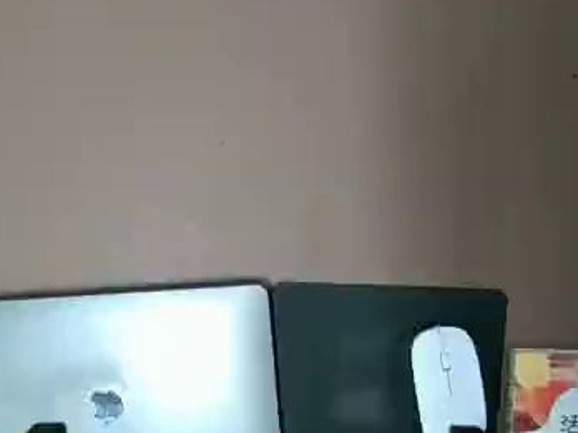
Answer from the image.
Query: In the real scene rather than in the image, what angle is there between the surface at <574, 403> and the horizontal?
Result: 4 degrees
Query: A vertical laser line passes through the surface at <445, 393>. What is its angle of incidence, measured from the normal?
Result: 2 degrees
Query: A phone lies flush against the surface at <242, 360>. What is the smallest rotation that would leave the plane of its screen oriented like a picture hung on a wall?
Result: 89 degrees
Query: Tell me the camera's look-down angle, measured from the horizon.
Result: 81 degrees
